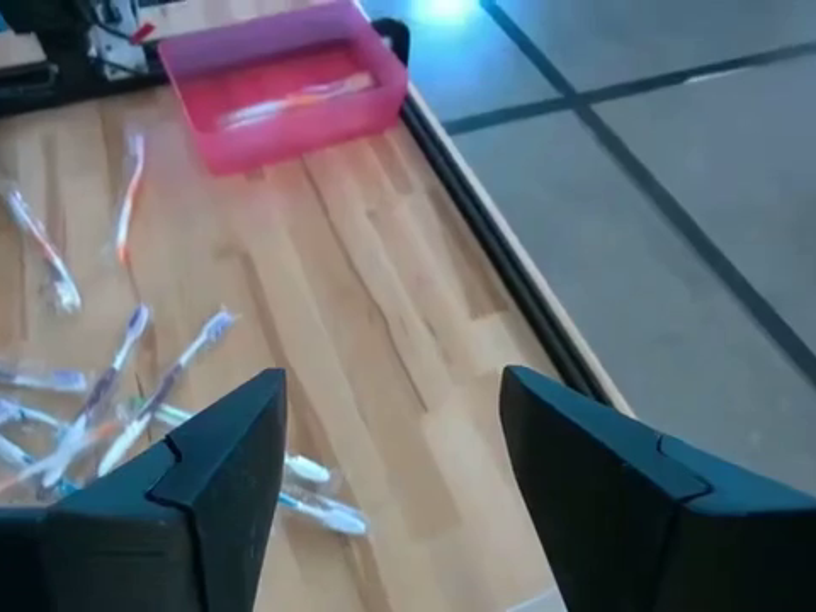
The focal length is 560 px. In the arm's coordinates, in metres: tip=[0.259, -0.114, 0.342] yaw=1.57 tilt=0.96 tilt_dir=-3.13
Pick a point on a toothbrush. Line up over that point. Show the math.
Toothbrush: pixel (223, 320)
Spot straight below the gripper: (373, 603)
Error right in the picture ≈ -0.137 m
Error up in the picture ≈ 0.233 m
Picture right, in the arm's axes = (cos(yaw), sin(yaw)) = (cos(1.57), sin(1.57)) = (0.001, 1.000)
Picture up, in the arm's axes = (-sin(yaw), cos(yaw)) = (-1.000, 0.001)
Move = error right * picture right + error up * picture up = -0.137 * (0.001, 1.000) + 0.233 * (-1.000, 0.001) = (-0.233, -0.137) m
Goal = tip + move = (0.259, -0.114) + (-0.233, -0.137) = (0.026, -0.251) m
Length of the move = sqrt((-0.233)^2 + (-0.137)^2) = 0.270 m
Lined up before the move (within 0.02 m)? 0.270 >= 0.02, so no
